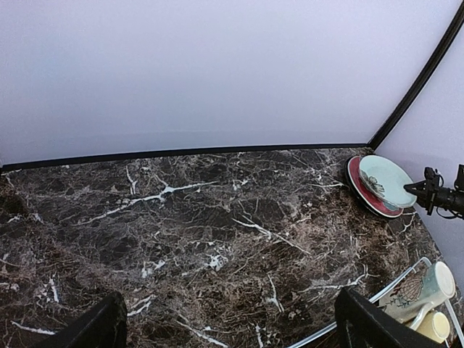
Question: Which way is the cream mug seen at (419, 293), left or right of the gripper jaws? Use a full sentence.
Answer: Measured against the claw, the cream mug seen at (419, 293) lies right.

Question: What's the vertical misalignment between the gripper heading and the cream mug seen at (419, 293), seen in the wrist cam? Use a full sentence.
Answer: In the gripper frame, the vertical correction needed to align with the cream mug seen at (419, 293) is 224 millimetres down.

